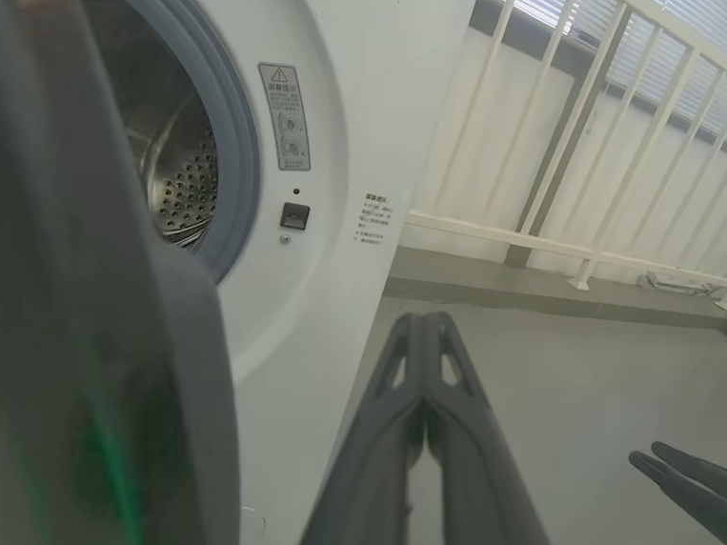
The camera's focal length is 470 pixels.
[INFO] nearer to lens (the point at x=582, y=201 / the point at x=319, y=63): The point at x=319, y=63
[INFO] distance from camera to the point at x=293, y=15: 0.313 m
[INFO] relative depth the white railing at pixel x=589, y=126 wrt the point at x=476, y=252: -0.237 m
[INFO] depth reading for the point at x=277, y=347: 0.435 m
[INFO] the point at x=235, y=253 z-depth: 0.397 m
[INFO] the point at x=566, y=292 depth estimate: 1.528 m
